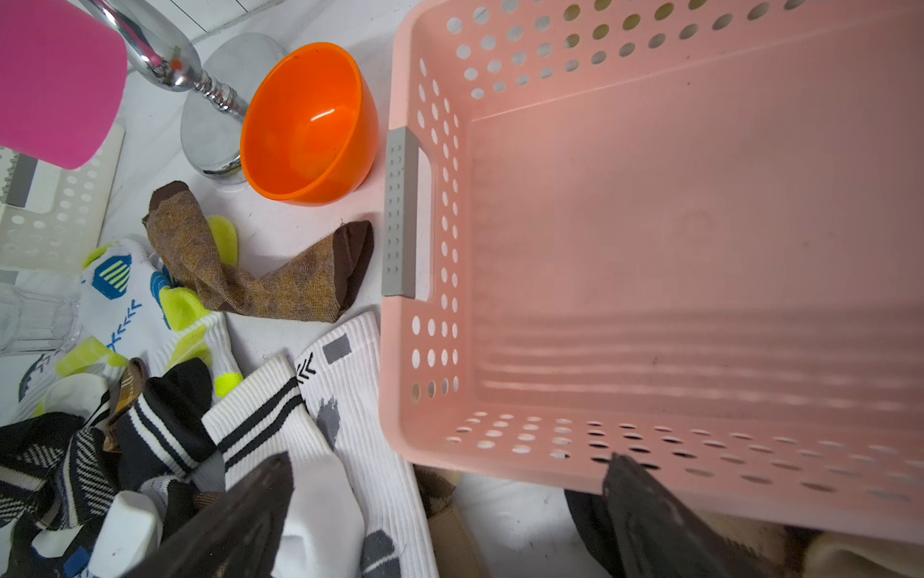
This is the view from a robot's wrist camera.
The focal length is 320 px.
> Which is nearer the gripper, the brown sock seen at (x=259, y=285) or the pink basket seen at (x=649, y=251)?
The pink basket is the closer one.
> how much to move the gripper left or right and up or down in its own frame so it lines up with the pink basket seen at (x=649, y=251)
Move 11.2 cm to the right and 2.4 cm up.
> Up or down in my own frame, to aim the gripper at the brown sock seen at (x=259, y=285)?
In the gripper's own frame, the vertical direction toward the brown sock seen at (x=259, y=285) is down.
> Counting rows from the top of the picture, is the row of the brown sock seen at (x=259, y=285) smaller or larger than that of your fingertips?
The row number is smaller for the brown sock seen at (x=259, y=285).
